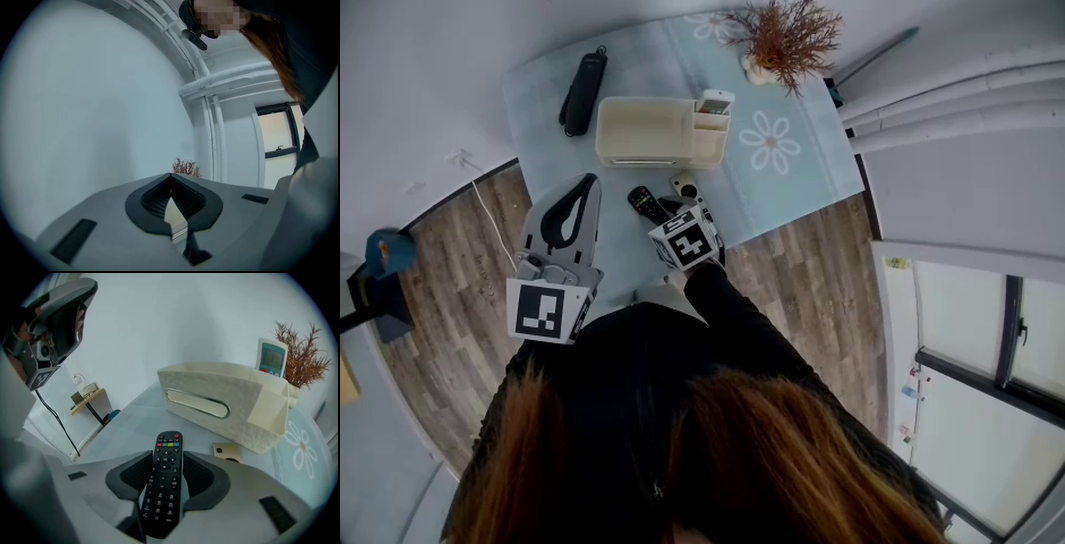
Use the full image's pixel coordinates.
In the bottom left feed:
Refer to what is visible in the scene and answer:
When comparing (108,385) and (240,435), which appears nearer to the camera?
(240,435)

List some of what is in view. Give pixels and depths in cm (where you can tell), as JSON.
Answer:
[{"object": "black remote control", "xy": [164, 485], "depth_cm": 7.8}, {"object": "white remote", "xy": [272, 354]}, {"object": "cream storage box", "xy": [221, 405], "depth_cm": 9.8}, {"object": "dried plant", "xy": [298, 352]}]

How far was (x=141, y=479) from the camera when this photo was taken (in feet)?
0.225

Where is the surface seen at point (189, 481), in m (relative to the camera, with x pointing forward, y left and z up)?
(0.076, -0.024, -0.085)

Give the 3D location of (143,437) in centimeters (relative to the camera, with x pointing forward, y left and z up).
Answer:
(16.2, 5.4, -5.8)

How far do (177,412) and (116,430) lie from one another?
0.171 meters

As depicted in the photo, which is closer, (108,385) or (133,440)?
(133,440)

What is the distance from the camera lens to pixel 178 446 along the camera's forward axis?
120 millimetres

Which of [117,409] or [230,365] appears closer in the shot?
[230,365]

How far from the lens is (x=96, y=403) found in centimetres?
97.8

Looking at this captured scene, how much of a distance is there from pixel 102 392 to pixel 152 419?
1.233 metres

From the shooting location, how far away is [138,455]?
8.3 centimetres

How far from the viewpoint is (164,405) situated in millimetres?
234

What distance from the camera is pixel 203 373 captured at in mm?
91

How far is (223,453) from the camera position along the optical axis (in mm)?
94

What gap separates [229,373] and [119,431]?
30.3cm

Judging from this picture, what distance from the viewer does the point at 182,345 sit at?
0.383 m

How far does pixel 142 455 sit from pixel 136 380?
720 mm
